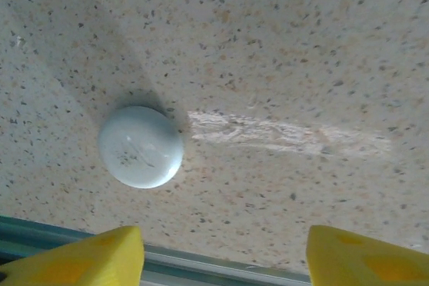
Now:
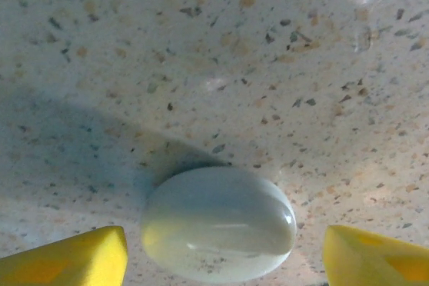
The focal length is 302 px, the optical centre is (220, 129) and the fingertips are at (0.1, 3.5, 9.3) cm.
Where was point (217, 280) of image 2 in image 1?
[119, 174]
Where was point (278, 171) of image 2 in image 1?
[187, 141]
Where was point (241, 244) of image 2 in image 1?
[150, 154]
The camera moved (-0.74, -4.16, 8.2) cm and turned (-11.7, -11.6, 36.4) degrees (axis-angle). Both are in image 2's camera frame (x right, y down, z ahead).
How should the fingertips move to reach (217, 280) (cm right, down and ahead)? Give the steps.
Match in image 1: (119, 174)
Lens distortion: small
Without the rotation = (119, 174) rotated by (11.7, 11.6, -36.4) degrees = (206, 145)
Disparity in y = 145 − 280 = -135 px
Pixels from centre = 145 − 129 = 16 px
Depth = (focal length × move down − pixels from centre × move ahead) ÷ disparity = (302 × (-4.16) − 16 × 8.2) ÷ (-135) = (-1256.32 − 131.2) ÷ (-135) = -1387.52 ÷ (-135) = 10.3 cm
Right of the camera = (x − centre x) × depth ÷ focal length = (217 − 220) × 10.3 ÷ 302 = -0.1 cm
Down from the camera = (y − centre y) × depth ÷ focal length = (280 − 129) × 10.3 ÷ 302 = 5.2 cm
From the fingertips = (right, down, depth) − fingertips = (-0.1, 5.2, 10.3) − (0.1, 3.5, 9.3) = (-0.2, 1.7, 1.0) cm
Is that point where the fingertips would close? no
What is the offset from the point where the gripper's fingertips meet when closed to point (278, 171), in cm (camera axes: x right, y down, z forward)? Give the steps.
Match in image 1: (187, 141)
Lens distortion: small
Without the rotation = (187, 141) rotated by (11.7, 11.6, -36.4) degrees = (239, 81)
Disparity in y = 81 − 171 = -90 px
Pixels from centre = 81 − 129 = -48 px
Depth = (focal length × move down − pixels from centre × move ahead) ÷ disparity = (302 × (-4.16) − (-48) × 8.2) ÷ (-90) = (-1256.32 − (-393.6)) ÷ (-90) = -862.72 ÷ (-90) = 9.6 cm
Right of the camera = (x − centre x) × depth ÷ focal length = (278 − 220) × 9.6 ÷ 302 = 1.8 cm
Down from the camera = (y − centre y) × depth ÷ focal length = (171 − 129) × 9.6 ÷ 302 = 1.3 cm
From the fingertips = (right, down, depth) − fingertips = (1.8, 1.3, 9.6) − (0.1, 3.5, 9.3) = (1.7, -2.2, 0.3) cm
Is that point where the fingertips would close? maybe
